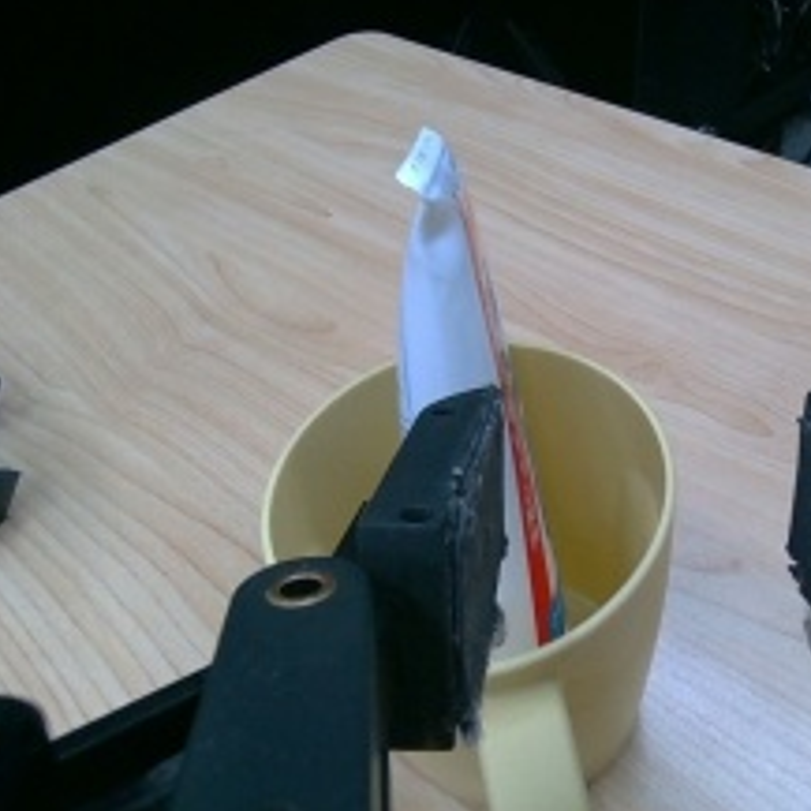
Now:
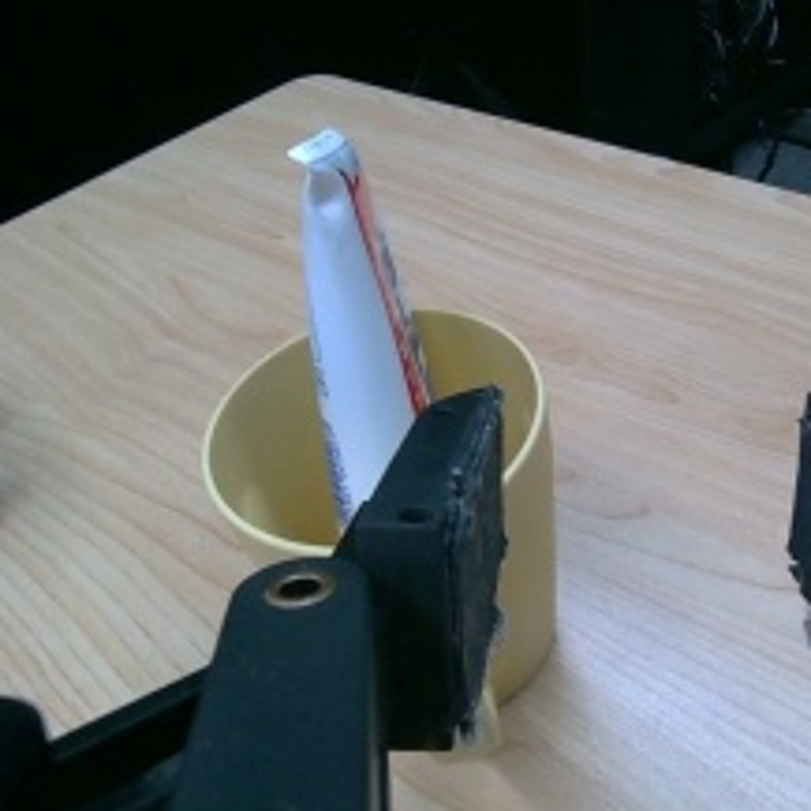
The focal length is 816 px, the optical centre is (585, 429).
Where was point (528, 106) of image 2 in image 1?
[575, 69]
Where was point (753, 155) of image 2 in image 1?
[802, 130]
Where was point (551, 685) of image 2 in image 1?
[633, 770]
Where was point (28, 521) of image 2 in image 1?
[49, 528]
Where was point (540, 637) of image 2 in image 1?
[625, 716]
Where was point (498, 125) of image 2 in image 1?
[565, 99]
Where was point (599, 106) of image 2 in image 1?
[650, 73]
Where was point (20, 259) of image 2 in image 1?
[48, 223]
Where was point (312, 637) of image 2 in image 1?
on the gripper
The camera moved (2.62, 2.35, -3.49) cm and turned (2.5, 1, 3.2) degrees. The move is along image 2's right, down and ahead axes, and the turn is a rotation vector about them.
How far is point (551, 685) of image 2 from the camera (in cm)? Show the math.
In image 1: (633, 770)
Lens distortion: small
With the camera's turn undone = (633, 770) rotated by (-2.5, -1, -3.2) degrees = (640, 809)
Disparity in y = 809 - 685 = 124 px
Pixels from centre = 809 - 429 = 380 px
Depth = (focal length * move down - pixels from centre * move ahead) / disparity = (816 * 2.35 - 380 * (-3.49)) / 124 = (1917.6 - (-1326.2)) / 124 = 3243.8 / 124 = 26.2 cm
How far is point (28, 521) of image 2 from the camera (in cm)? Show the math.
In image 1: (49, 528)
Lens distortion: small
With the camera's turn undone = (49, 528) rotated by (-2.5, -1, -3.2) degrees = (32, 597)
Disparity in y = 597 - 521 = 76 px
Pixels from centre = 597 - 429 = 168 px
Depth = (focal length * move down - pixels from centre * move ahead) / disparity = (816 * 2.35 - 168 * (-3.49)) / 76 = (1917.6 - (-586.32)) / 76 = 2503.92 / 76 = 32.9 cm
